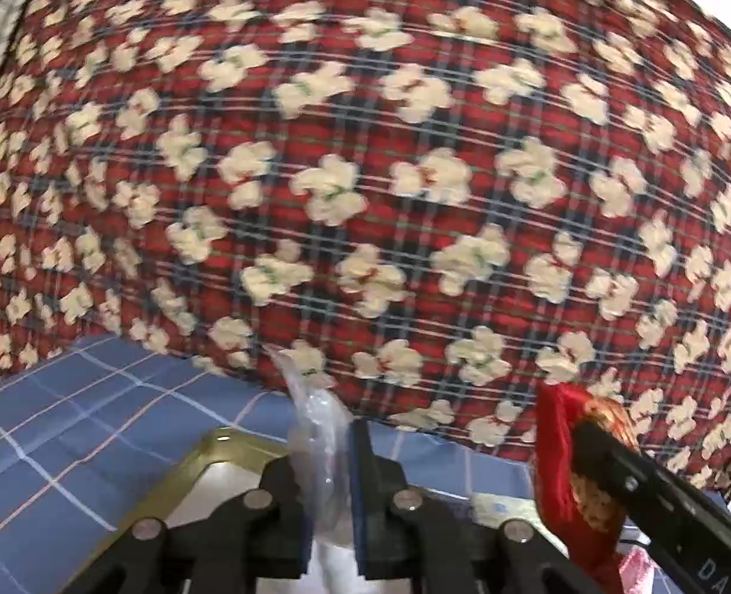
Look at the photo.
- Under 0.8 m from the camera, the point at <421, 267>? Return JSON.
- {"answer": true}
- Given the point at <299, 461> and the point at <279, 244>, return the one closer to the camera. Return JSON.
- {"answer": "point at <299, 461>"}
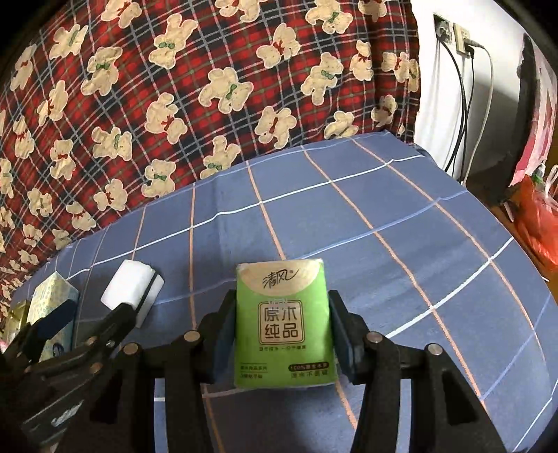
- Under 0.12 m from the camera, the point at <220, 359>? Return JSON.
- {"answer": true}
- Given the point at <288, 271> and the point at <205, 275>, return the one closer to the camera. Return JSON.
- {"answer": "point at <288, 271>"}
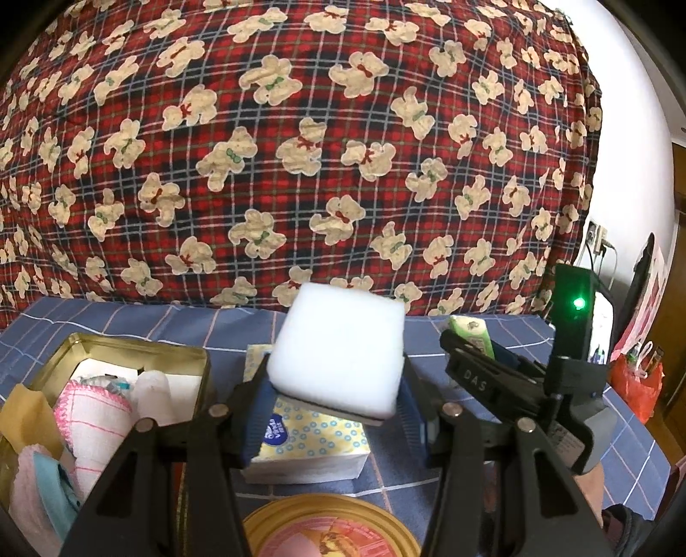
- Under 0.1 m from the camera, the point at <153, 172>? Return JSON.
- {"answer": false}
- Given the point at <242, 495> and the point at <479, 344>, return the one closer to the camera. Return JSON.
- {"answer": "point at <242, 495>"}
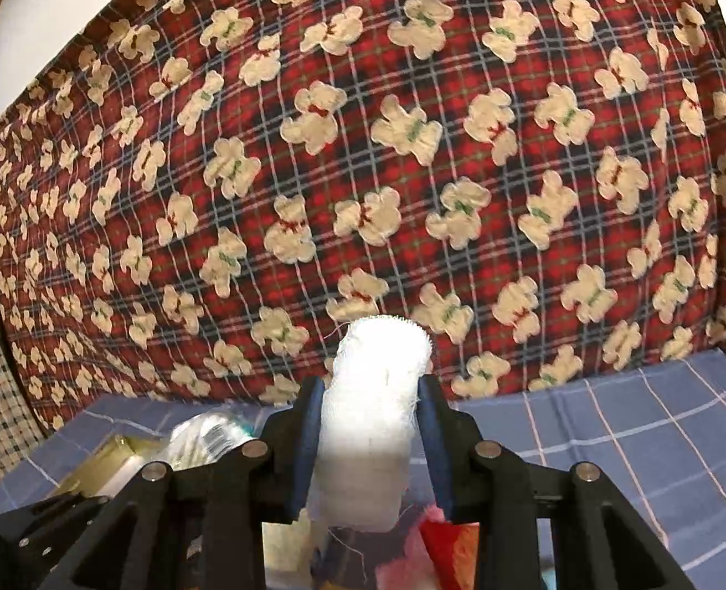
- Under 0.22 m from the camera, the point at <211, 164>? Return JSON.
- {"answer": false}
